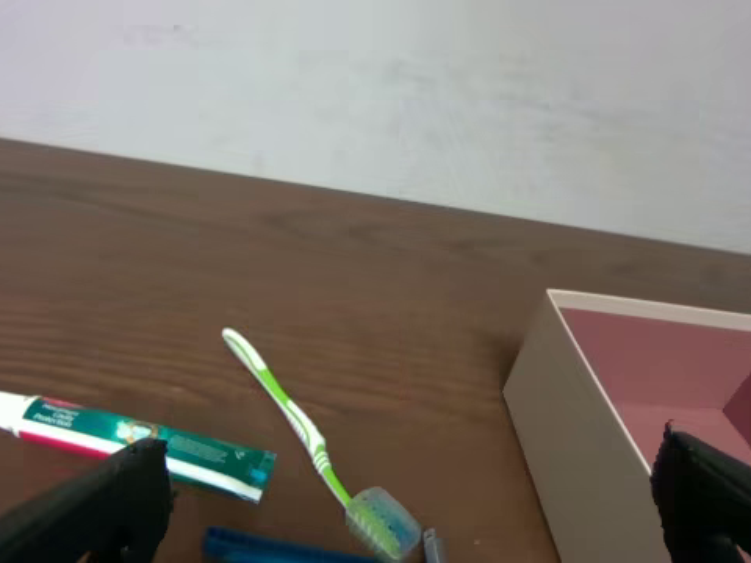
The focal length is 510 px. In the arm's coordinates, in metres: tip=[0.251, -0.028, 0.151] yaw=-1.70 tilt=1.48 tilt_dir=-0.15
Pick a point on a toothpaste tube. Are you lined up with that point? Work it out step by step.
Toothpaste tube: at (63, 424)
Going straight down, the gripper lands: below the picture
Error right in the picture ≈ -0.138 m
Error up in the picture ≈ 0.113 m
Picture right, in the arm's axes = (cos(yaw), sin(yaw)) = (cos(-1.70), sin(-1.70)) = (-0.129, -0.992)
Picture up, in the arm's axes = (-sin(yaw), cos(yaw)) = (0.992, -0.129)
Move = error right × picture right + error up × picture up = -0.138 × (-0.129, -0.992) + 0.113 × (0.992, -0.129) = (0.130, 0.122) m
Target = tip + move = (0.251, -0.028) + (0.130, 0.122) = (0.381, 0.094) m
Length of the move = √(0.130² + 0.122²) = 0.178 m
Lined up (within 0.02 m)? 0.178 ≥ 0.02, so no
